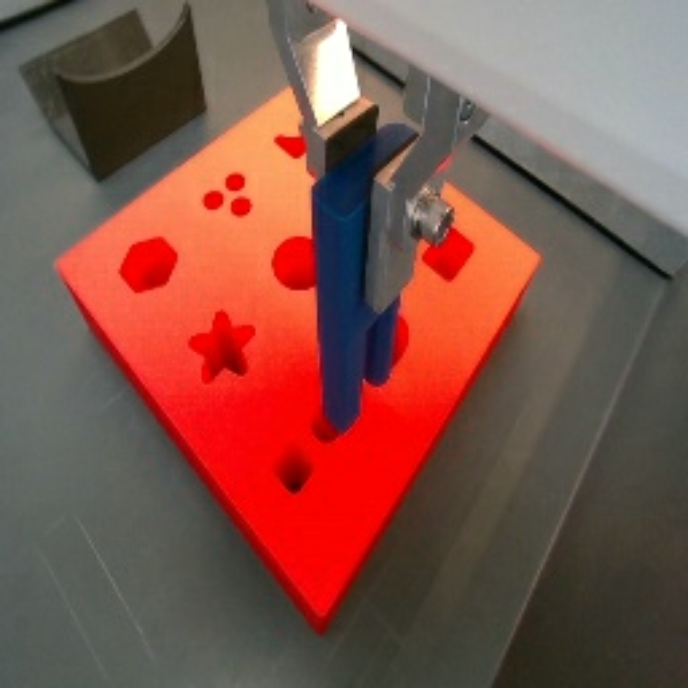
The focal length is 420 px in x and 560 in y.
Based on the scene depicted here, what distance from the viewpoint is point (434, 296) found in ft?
0.878

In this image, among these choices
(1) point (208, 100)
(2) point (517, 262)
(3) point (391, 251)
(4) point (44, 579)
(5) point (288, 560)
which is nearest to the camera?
(3) point (391, 251)

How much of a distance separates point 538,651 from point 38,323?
353 millimetres

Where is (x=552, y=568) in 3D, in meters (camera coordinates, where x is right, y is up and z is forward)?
(0.126, -0.097, 0.243)

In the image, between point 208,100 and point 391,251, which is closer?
point 391,251

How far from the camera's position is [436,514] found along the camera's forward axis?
0.259 m

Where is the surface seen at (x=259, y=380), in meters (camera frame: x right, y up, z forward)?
(-0.043, -0.014, 0.235)

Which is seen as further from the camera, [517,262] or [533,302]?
[533,302]

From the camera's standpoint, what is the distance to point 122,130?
35.9cm

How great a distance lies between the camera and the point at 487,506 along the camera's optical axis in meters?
0.262

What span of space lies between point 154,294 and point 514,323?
25.8 cm

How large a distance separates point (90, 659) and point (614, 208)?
1.503ft

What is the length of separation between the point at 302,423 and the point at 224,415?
4.2cm

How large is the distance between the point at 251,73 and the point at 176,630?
0.399 metres

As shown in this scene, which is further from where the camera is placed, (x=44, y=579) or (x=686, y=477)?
(x=44, y=579)

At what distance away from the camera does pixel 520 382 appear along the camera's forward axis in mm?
302

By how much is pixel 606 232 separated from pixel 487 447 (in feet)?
0.687

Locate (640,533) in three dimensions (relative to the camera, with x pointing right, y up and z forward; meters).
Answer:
(0.151, -0.069, 0.206)

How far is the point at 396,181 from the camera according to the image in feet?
0.358

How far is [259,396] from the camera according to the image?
23.1cm

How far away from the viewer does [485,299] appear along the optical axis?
0.270 m

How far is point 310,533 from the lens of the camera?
0.202 m

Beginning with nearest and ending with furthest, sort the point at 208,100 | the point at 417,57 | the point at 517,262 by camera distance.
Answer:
1. the point at 417,57
2. the point at 517,262
3. the point at 208,100
